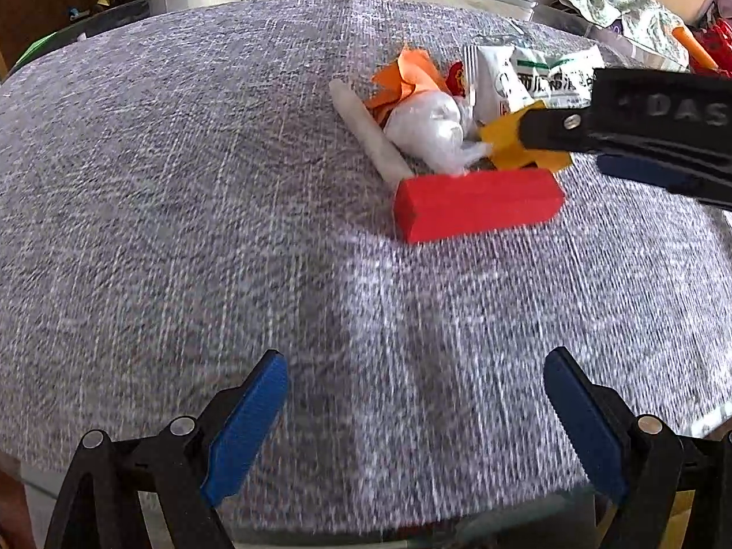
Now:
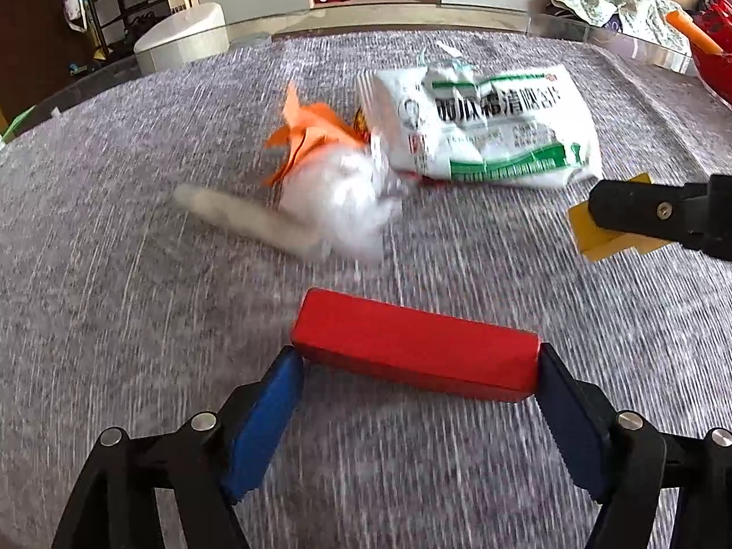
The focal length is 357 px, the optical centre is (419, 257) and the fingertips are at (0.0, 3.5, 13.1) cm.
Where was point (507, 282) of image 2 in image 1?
[558, 199]
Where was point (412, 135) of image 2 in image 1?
[503, 101]
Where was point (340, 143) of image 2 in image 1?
[440, 92]
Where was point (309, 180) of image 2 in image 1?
[418, 114]
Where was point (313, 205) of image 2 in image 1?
[421, 133]
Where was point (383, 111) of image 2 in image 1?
[480, 77]
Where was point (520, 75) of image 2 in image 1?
[574, 61]
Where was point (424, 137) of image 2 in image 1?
[509, 103]
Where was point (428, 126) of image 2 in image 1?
[513, 94]
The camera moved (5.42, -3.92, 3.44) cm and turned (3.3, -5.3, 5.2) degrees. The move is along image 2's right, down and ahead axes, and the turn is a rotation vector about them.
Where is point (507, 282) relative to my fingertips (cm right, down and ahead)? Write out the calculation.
In image 1: (558, 199)
Lens distortion: too large to triangulate
Depth by eye ~ 14.3 cm
Right of the camera = (x - centre x) * depth / focal length = (507 - 419) * 14.3 / 357 = 3.5 cm
Down from the camera = (y - centre y) * depth / focal length = (282 - 257) * 14.3 / 357 = 1.0 cm
From the fingertips = (right, down, depth) - fingertips = (3.5, 1.0, 14.3) - (0.0, 3.5, 13.1) = (3.5, -2.5, 1.2) cm
If I closed now, would that point be between the fingertips? no
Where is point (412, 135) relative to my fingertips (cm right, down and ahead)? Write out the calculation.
In image 1: (503, 101)
Lens distortion: large, but it has little effect on this depth
Corrected for the turn = (503, 101) rotated by (-3.3, 5.3, -5.2) degrees = (522, 113)
Shift in x = 522 - 412 = 110 px
Pixels from centre = 522 - 419 = 103 px
Depth = (focal length * move right - pixels from centre * move ahead) / shift = (357 * 5.42 - 103 * 3.44) / 110 = (1934.94 - 354.32) / 110 = 1580.62 / 110 = 14.4 cm
Right of the camera ~ -0.3 cm
Down from the camera ~ -5.2 cm
From the fingertips = (right, down, depth) - fingertips = (-0.3, -5.2, 14.4) - (0.0, 3.5, 13.1) = (-0.3, -8.7, 1.3) cm
If I closed now, would that point be between the fingertips? no
